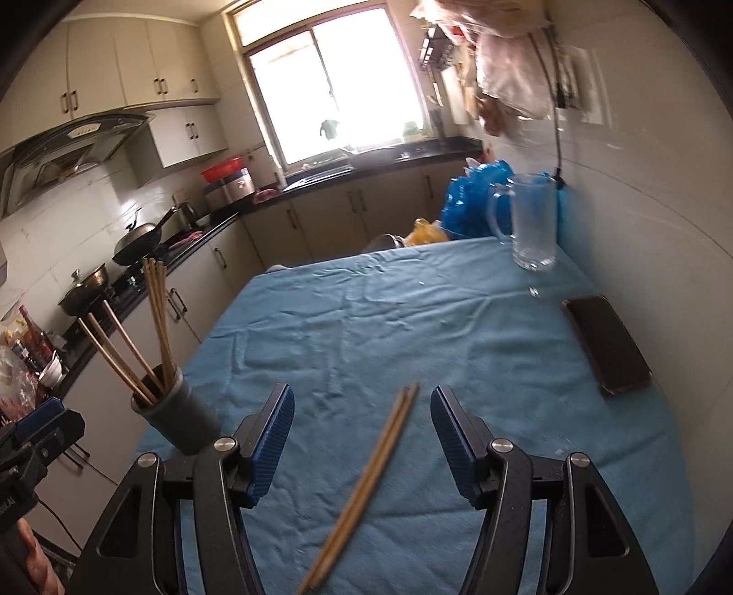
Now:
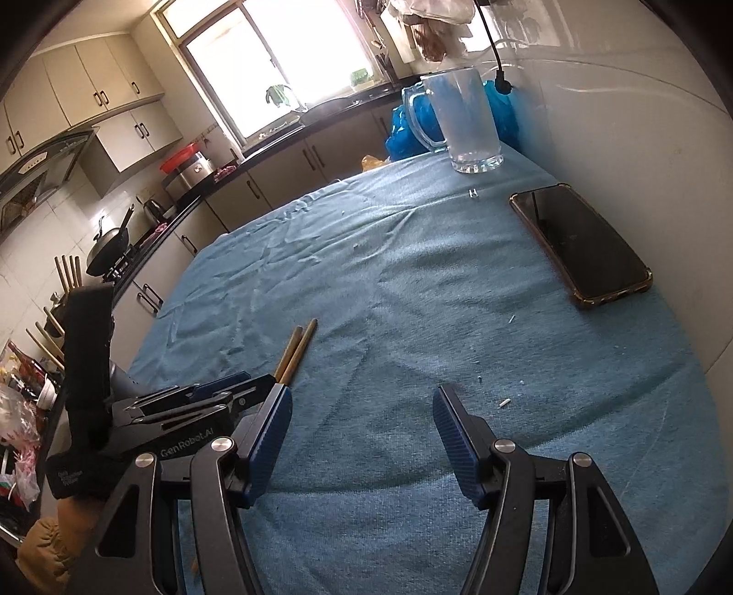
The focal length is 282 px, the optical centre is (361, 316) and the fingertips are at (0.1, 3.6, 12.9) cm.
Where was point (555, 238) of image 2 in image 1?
[593, 341]
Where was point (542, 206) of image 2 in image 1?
[586, 314]
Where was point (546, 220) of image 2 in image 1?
[588, 326]
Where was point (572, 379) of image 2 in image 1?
[597, 439]
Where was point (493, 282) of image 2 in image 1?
[551, 371]
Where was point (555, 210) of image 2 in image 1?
[595, 319]
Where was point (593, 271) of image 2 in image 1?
[614, 369]
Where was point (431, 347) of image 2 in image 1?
[512, 413]
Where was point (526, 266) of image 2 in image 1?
[572, 361]
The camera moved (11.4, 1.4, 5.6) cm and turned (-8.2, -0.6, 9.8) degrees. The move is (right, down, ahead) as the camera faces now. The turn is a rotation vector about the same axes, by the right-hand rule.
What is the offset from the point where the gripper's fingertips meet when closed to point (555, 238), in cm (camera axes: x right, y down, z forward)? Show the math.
Same point in image 1: (593, 341)
Lens distortion: too large to triangulate
Estimated depth ≈ 18.9 cm
Right of the camera ≈ 16.3 cm
Down from the camera ≈ -6.6 cm
Offset = (right, down, depth) - fingertips = (16.3, -6.6, 18.9) - (0.1, 3.6, 12.9) = (16.2, -10.2, 6.0) cm
Would the fingertips close on that exact spot? no
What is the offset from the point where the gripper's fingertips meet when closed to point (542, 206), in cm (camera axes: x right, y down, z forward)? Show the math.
Same point in image 1: (586, 314)
Lens distortion: too large to triangulate
Estimated depth ≈ 21.8 cm
Right of the camera ≈ 17.7 cm
Down from the camera ≈ -10.7 cm
Offset = (right, down, depth) - fingertips = (17.7, -10.7, 21.8) - (0.1, 3.6, 12.9) = (17.6, -14.3, 8.9) cm
Would the fingertips close on that exact spot? no
